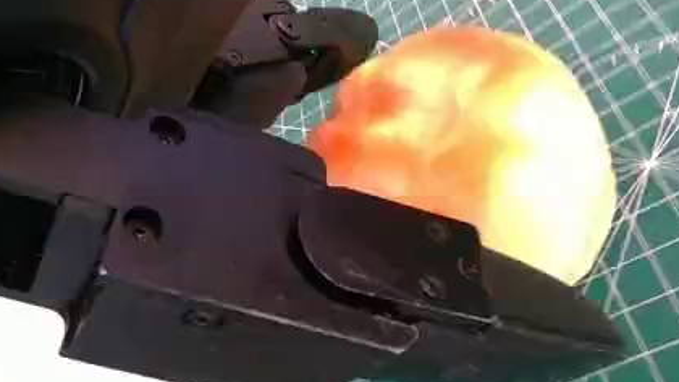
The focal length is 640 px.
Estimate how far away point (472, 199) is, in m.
0.12
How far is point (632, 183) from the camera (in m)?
0.15
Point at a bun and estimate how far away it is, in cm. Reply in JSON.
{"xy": [472, 144], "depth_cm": 12.5}
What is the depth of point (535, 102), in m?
0.13
